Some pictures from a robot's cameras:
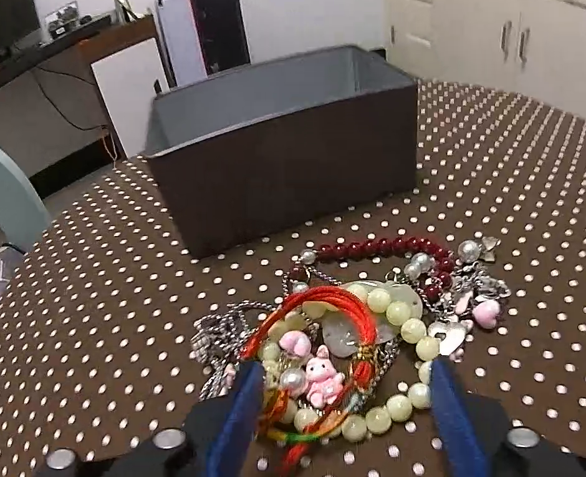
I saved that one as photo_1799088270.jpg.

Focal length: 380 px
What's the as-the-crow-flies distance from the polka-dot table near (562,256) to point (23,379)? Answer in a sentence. A straight line from the polka-dot table near (562,256) to point (23,379) would be 11.9 inches long.
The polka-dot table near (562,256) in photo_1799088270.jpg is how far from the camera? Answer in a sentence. The distance between the lens and the polka-dot table near (562,256) in photo_1799088270.jpg is 6.5 inches.
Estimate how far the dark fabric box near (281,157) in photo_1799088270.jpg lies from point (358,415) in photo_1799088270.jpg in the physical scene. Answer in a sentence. As the crow flies, point (358,415) in photo_1799088270.jpg to the dark fabric box near (281,157) in photo_1799088270.jpg is 4.8 inches.
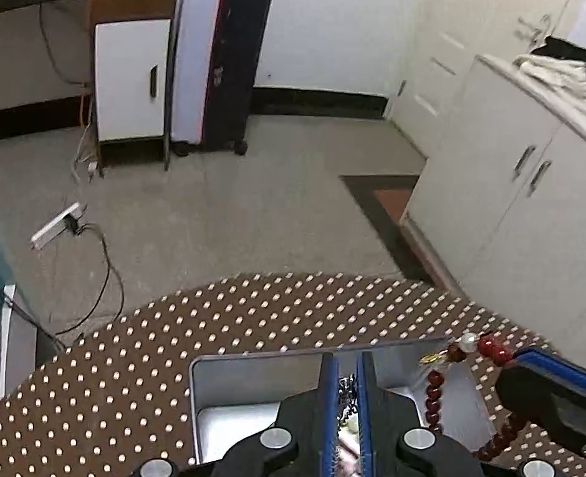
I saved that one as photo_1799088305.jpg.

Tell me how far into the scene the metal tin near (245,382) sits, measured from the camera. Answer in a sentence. Seen from the camera, the metal tin near (245,382) lies at a depth of 7.3 inches.
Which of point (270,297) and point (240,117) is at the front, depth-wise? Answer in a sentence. Checking point (270,297) against point (240,117), the one with less depth is point (270,297).
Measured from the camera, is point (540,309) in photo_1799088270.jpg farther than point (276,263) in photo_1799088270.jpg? No.
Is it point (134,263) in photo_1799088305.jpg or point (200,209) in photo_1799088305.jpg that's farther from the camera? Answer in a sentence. Comparing point (200,209) in photo_1799088305.jpg and point (134,263) in photo_1799088305.jpg, the more distant object is point (200,209) in photo_1799088305.jpg.
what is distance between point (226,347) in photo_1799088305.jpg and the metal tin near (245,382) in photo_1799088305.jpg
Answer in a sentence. The distance of point (226,347) in photo_1799088305.jpg from the metal tin near (245,382) in photo_1799088305.jpg is about 2.4 inches.
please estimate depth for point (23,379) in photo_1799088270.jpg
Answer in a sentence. Along the camera's viewing axis, point (23,379) in photo_1799088270.jpg is 6.7 inches out.
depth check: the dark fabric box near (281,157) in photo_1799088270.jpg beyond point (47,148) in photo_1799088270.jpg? No.
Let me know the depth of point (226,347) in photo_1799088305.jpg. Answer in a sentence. The scene depth at point (226,347) in photo_1799088305.jpg is 9.5 inches.
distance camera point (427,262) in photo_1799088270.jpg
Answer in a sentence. In camera coordinates, point (427,262) in photo_1799088270.jpg has a depth of 6.6 inches.
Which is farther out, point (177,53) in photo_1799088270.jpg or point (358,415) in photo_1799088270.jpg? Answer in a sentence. Out of point (177,53) in photo_1799088270.jpg and point (358,415) in photo_1799088270.jpg, the one further from the camera is point (177,53) in photo_1799088270.jpg.
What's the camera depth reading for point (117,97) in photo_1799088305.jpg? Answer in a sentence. Point (117,97) in photo_1799088305.jpg lies at roughly 48.6 inches from the camera.
